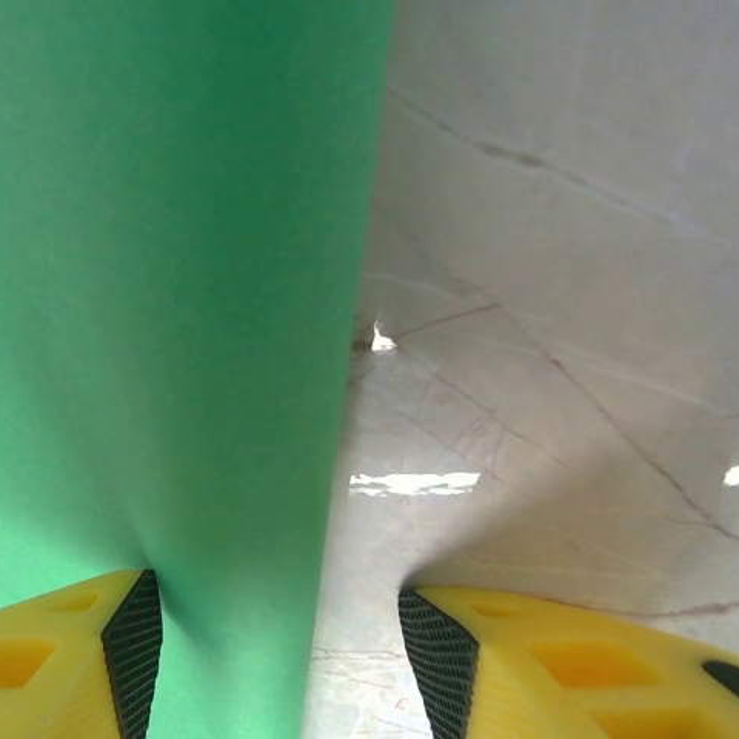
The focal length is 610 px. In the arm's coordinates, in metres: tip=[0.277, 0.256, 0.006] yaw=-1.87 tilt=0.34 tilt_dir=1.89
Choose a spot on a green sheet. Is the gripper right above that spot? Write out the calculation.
Green sheet: at (80, 216)
Going straight down, the gripper lands at: (290, 599)
Gap right in the picture ≈ -0.020 m
Gap up in the picture ≈ 0.061 m
Picture right, in the arm's axes = (cos(yaw), sin(yaw)) = (cos(-1.87), sin(-1.87)) = (-0.295, -0.956)
Picture up, in the arm's axes = (-sin(yaw), cos(yaw)) = (0.956, -0.295)
Move = gap right * picture right + gap up * picture up = -0.020 * (-0.295, -0.956) + 0.061 * (0.956, -0.295) = (0.064, 0.001) m
New position = tip + move = (0.277, 0.256) + (0.064, 0.001) = (0.341, 0.257) m
Length of the move = sqrt(0.064^2 + 0.001^2) = 0.064 m
Lined up (within 0.02 m)? 0.064 >= 0.02, so no
